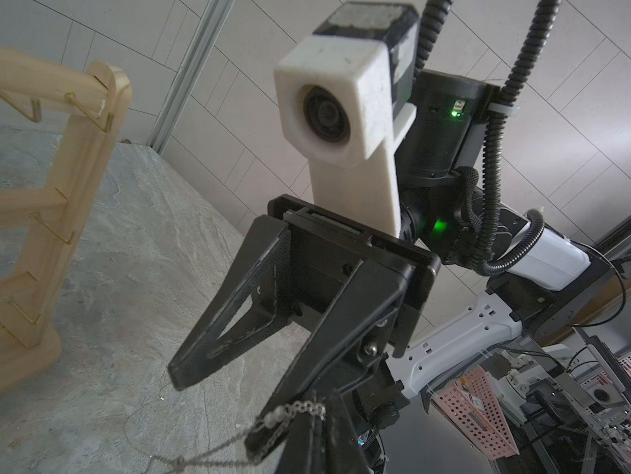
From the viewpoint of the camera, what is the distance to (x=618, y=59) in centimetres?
49.9

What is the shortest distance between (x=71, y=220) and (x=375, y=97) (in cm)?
25.5

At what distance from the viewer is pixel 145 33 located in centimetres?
58.5

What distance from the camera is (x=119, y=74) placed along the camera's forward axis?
0.615 ft

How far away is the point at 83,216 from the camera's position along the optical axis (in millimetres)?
226

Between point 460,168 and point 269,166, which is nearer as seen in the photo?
point 460,168

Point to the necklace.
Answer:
(296, 409)

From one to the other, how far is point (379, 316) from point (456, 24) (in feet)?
2.22

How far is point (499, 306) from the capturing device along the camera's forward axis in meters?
0.37

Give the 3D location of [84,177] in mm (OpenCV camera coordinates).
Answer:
(-173, -42, 208)

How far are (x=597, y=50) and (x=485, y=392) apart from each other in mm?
858

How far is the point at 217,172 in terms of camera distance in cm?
75.6

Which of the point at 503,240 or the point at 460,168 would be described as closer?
the point at 460,168

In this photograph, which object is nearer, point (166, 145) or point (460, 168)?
point (460, 168)

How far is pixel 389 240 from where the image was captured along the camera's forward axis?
0.448 ft

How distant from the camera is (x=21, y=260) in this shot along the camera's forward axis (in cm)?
24.0

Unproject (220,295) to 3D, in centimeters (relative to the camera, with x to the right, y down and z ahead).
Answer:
(-4.3, 2.5, 12.1)

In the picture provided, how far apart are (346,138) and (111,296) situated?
41.8 centimetres
